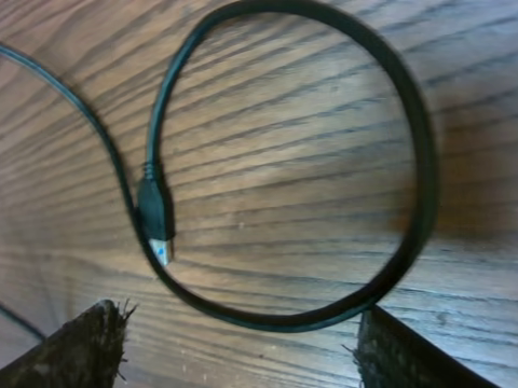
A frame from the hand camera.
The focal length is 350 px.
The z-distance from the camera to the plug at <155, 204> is 16.2 cm.
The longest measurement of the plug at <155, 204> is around 4.8 cm.
